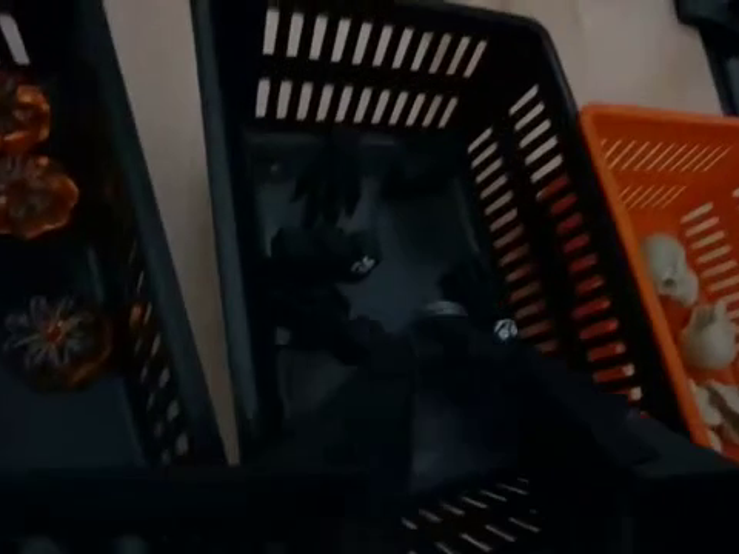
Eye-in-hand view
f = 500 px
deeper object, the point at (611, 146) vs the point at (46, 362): the point at (611, 146)
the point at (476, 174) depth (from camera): 193 mm
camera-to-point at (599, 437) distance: 62 mm
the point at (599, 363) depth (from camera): 149 mm
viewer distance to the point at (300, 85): 166 mm
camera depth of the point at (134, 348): 131 mm
